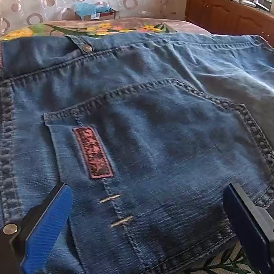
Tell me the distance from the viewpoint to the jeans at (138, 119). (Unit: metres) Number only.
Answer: 0.159
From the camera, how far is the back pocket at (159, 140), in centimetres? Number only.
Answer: 14.8
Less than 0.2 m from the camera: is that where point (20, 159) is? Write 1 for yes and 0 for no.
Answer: 1
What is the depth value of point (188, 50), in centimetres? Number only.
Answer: 23.7
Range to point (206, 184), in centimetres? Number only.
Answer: 12.2
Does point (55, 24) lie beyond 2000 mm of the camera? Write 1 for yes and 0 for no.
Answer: 0
